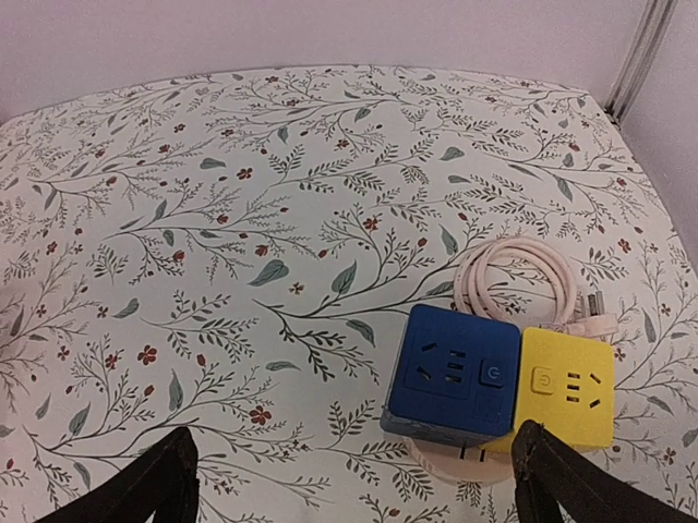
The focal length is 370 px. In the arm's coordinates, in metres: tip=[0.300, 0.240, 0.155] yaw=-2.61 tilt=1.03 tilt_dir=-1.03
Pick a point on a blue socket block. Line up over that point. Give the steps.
Blue socket block: at (452, 397)
Spot straight below the gripper: (360, 468)
Error right in the image ≈ 0.043 m
Error up in the image ≈ 0.027 m
Image right, in the arm's axes = (cos(yaw), sin(yaw)) = (cos(-2.61), sin(-2.61)) = (-0.862, -0.507)
Image up, in the arm's axes = (-sin(yaw), cos(yaw)) = (0.507, -0.862)
Move = error right · image right + error up · image up = 0.043 · (-0.862, -0.507) + 0.027 · (0.507, -0.862) = (-0.023, -0.045) m
Target = tip + move = (0.300, 0.240) + (-0.023, -0.045) = (0.277, 0.195) m
Length of the move = √((-0.023)² + (-0.045)²) = 0.051 m
Already lined up (within 0.02 m)? 0.051 ≥ 0.02, so no
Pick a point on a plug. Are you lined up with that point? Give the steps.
Plug: at (565, 376)
Spot straight below the gripper: (360, 468)
Error right in the image ≈ 0.106 m
Error up in the image ≈ 0.030 m
Image right, in the arm's axes = (cos(yaw), sin(yaw)) = (cos(-2.61), sin(-2.61)) = (-0.862, -0.507)
Image up, in the arm's axes = (-sin(yaw), cos(yaw)) = (0.507, -0.862)
Move = error right · image right + error up · image up = 0.106 · (-0.862, -0.507) + 0.030 · (0.507, -0.862) = (-0.076, -0.080) m
Target = tip + move = (0.300, 0.240) + (-0.076, -0.080) = (0.224, 0.160) m
Length of the move = √((-0.076)² + (-0.080)²) = 0.110 m
Lined up (within 0.02 m)? 0.110 ≥ 0.02, so no
